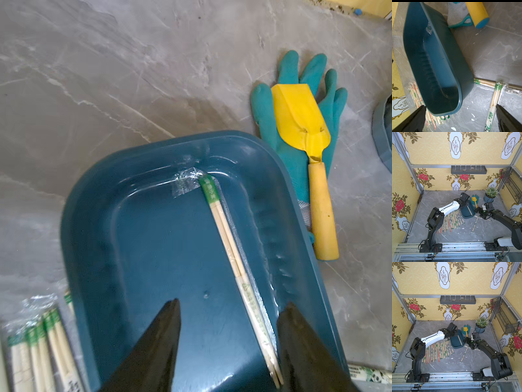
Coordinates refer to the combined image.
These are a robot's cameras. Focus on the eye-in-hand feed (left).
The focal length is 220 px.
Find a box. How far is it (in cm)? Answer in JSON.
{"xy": [147, 254], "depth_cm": 19.7}
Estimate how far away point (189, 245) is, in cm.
20.9
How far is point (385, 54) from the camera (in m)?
0.357
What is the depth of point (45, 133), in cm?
18.8
